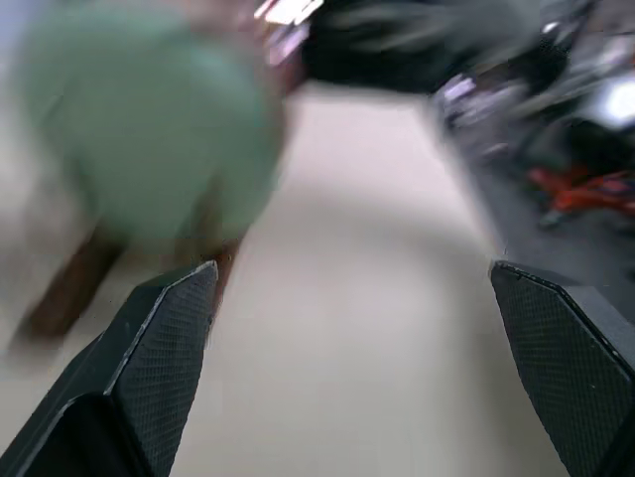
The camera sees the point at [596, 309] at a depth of 6.9 centimeters.
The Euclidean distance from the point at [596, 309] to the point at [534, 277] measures 1.6 centimeters.
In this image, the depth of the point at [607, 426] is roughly 6.1 centimeters.
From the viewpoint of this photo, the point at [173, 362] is 7.3 centimeters away.
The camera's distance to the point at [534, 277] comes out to 8.4 centimeters.
